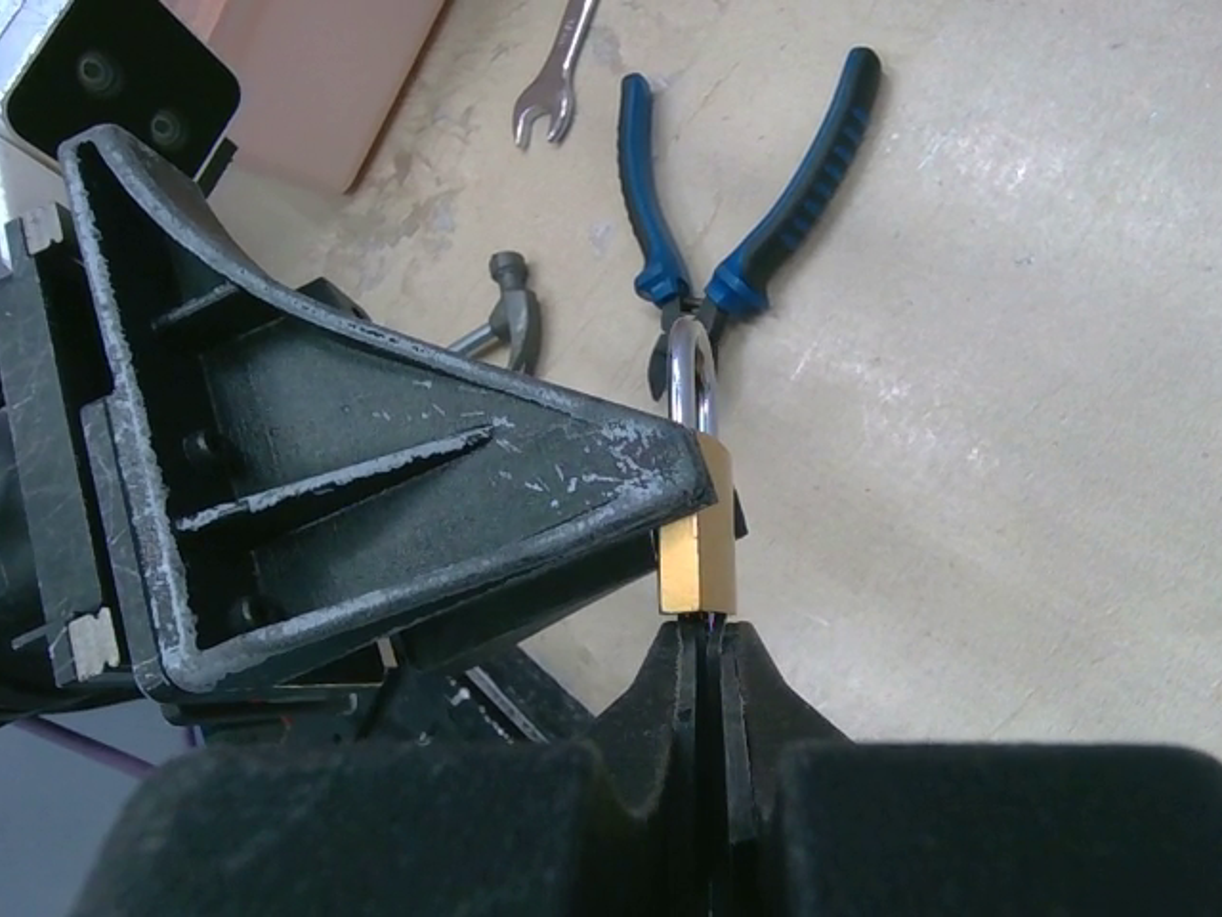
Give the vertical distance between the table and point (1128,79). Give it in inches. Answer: 0.0 in
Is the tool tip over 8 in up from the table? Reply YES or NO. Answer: NO
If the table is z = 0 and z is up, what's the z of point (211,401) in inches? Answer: 8.2 in
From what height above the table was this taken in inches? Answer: 11.4 in
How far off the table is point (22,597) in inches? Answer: 8.7 in
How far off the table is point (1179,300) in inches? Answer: 0.0 in
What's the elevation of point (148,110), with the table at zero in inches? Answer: 8.0 in
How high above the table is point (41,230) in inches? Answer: 8.9 in
